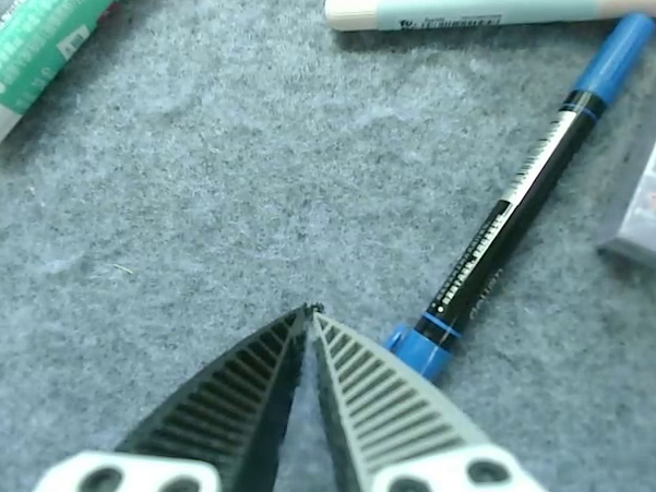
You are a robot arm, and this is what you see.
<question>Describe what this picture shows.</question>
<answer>A gripper with ridged, pointed jaws is over a grey felt-like surface where a black pen with blue ends lies near a pale pen, a green and white object and part of a clear-looking item at the right edge.</answer>
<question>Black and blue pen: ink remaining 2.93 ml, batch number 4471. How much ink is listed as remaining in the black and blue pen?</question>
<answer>2.93 ml</answer>
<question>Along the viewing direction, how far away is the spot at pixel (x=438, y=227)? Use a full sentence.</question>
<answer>The distance from the camera to the spot at pixel (x=438, y=227) comes out to 13.6 cm.</answer>
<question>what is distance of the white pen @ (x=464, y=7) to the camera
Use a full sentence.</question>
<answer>The camera is separated from the white pen @ (x=464, y=7) by 13.2 cm.</answer>
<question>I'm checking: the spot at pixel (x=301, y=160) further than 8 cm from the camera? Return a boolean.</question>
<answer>True</answer>
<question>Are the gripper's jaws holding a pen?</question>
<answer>No, the jaws are closed with nothing between them.</answer>
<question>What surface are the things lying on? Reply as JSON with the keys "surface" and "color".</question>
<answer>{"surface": "felt-like fabric", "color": "grey"}</answer>
